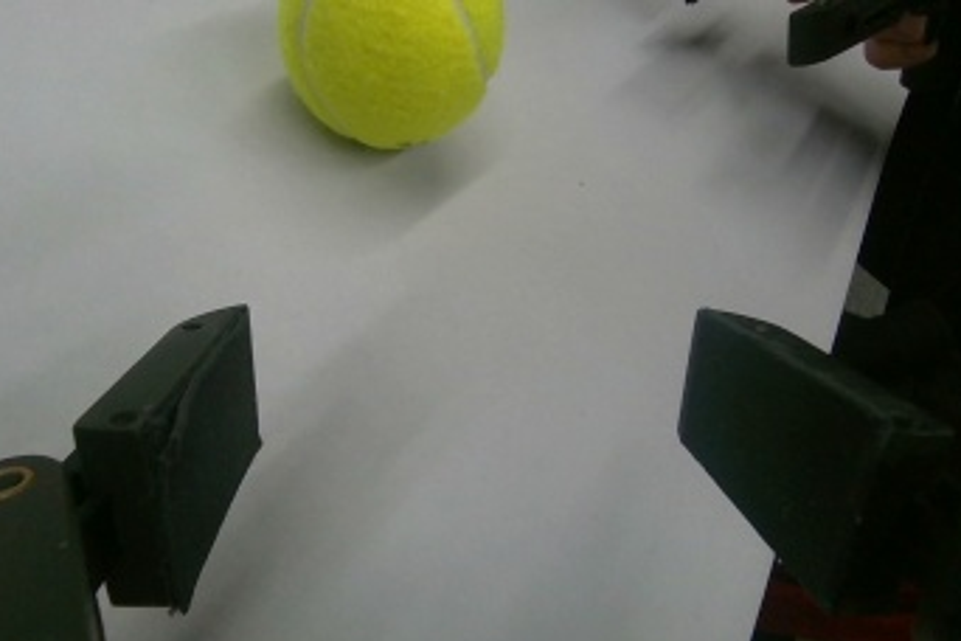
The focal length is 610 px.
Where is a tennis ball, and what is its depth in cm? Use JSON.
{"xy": [389, 60], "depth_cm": 15.7}
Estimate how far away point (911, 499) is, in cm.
6.8
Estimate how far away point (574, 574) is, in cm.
15.4
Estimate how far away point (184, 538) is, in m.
0.071
